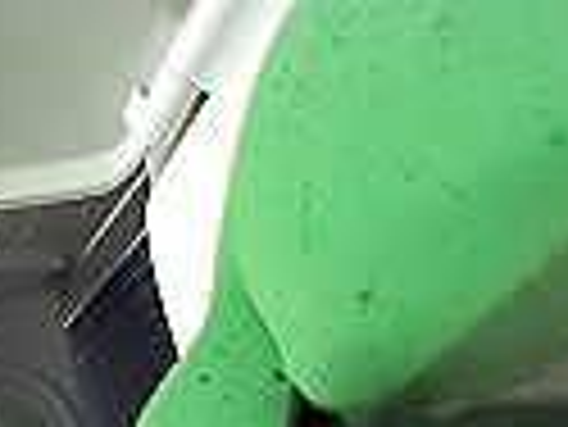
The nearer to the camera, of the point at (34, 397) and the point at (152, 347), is the point at (34, 397).
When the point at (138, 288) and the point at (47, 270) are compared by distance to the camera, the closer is the point at (47, 270).
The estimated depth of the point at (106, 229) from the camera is 865 mm.
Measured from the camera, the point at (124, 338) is 988 mm away.
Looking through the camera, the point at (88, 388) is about 1087 mm away.
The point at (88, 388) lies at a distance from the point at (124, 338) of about 249 mm.
